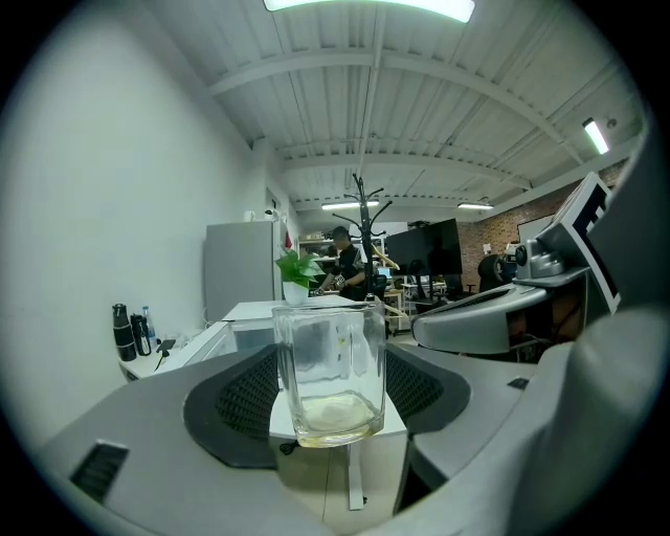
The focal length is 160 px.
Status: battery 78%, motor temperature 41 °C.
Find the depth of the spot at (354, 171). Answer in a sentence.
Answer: I'd say 8.0 feet.
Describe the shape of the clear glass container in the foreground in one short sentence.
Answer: It is a squarish container with rounded corners and an open top.
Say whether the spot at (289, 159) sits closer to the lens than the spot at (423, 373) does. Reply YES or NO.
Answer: NO
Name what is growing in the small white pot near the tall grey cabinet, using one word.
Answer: Plant
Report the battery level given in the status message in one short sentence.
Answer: The battery level is 78%.
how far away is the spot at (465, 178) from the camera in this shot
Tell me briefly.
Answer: Estimated at 7.9 feet.
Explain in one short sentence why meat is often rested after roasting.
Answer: Resting lets the juices redistribute so the meat stays moist when it is cut.
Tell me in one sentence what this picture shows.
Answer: A clear glass is held in front of the camera in a white-walled workspace with a potted plant, a coat rack, a person and a large dark screen in the background.
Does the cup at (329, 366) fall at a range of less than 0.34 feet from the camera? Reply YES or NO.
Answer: YES
